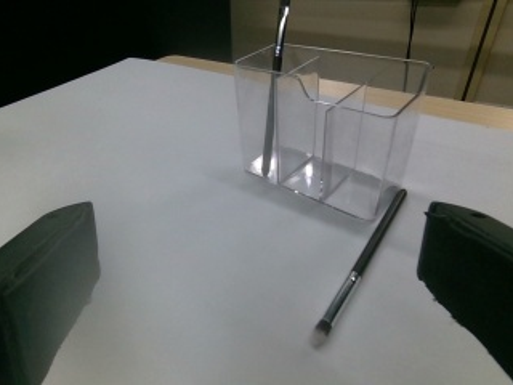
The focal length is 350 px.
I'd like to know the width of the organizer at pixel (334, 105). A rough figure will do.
Just about 5 inches.
